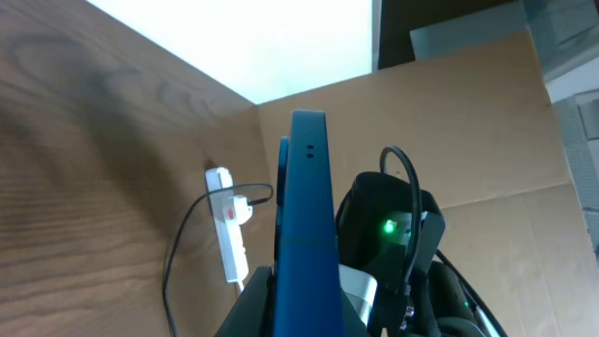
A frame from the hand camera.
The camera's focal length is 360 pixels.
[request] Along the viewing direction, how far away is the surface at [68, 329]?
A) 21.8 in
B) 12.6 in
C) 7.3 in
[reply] B
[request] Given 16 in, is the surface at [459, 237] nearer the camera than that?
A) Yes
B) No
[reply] B
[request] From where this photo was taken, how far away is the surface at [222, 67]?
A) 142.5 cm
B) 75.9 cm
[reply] B
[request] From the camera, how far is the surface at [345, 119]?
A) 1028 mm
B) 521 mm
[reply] A
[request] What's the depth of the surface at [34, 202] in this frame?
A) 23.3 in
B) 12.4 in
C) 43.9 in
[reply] B
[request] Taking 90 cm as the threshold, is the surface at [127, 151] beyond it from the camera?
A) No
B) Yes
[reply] A
